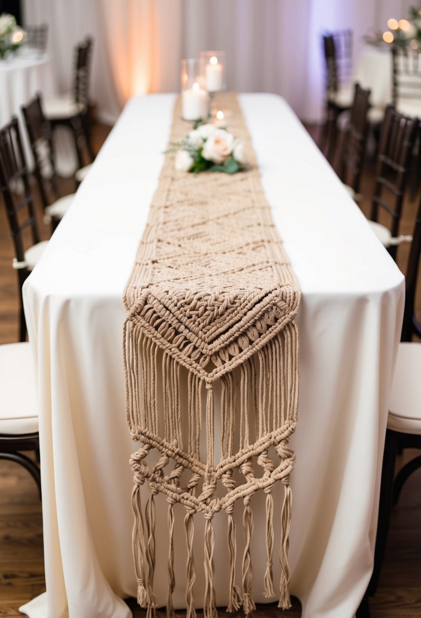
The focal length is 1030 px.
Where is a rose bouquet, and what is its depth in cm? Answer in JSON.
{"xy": [209, 151], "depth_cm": 343.3}
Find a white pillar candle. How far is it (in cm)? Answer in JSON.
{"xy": [195, 103], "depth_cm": 388.1}
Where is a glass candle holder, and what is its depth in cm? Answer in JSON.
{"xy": [193, 91], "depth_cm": 387.7}
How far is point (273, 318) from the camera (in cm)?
257.8
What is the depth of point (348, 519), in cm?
272.7
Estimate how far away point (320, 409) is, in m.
2.700
